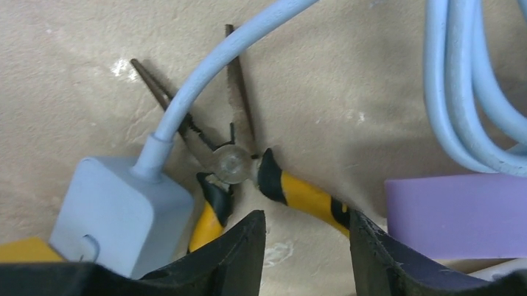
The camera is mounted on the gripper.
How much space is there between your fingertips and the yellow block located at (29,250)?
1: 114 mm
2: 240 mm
1

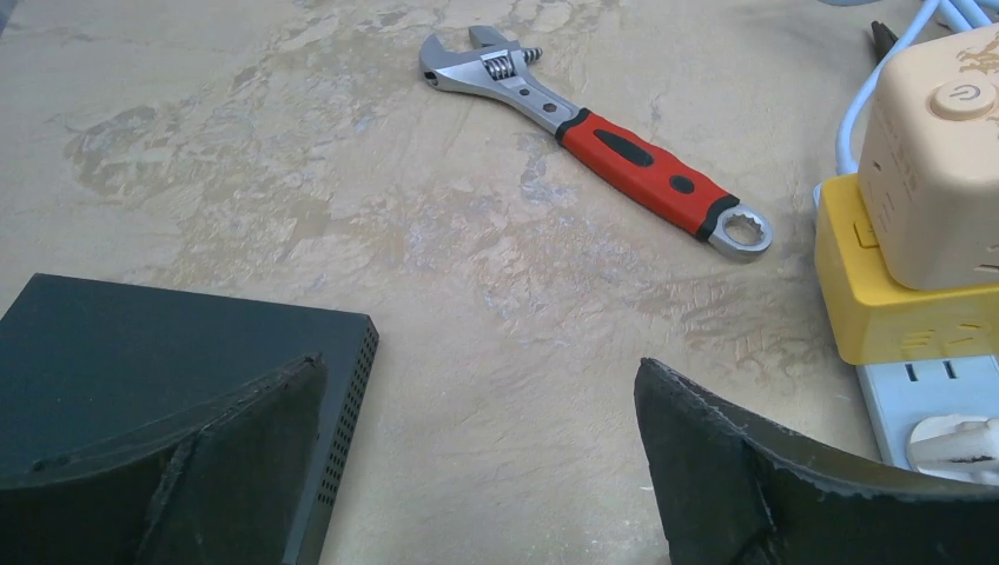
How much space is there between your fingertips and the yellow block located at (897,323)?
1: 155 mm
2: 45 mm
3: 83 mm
1

